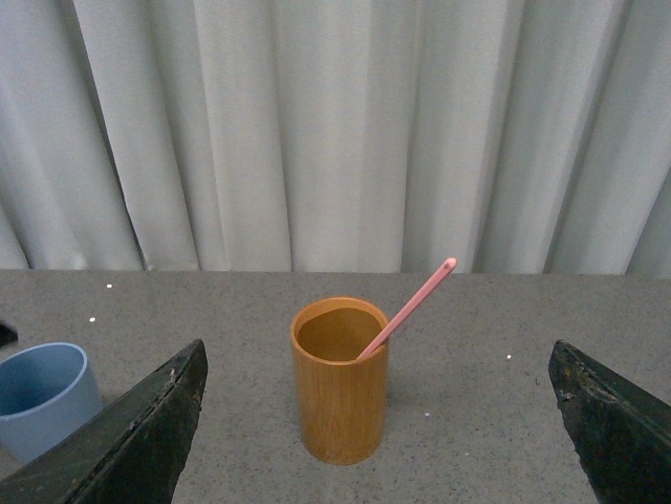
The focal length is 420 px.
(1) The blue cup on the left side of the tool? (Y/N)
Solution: Y
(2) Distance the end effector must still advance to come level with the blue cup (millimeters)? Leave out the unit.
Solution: 127
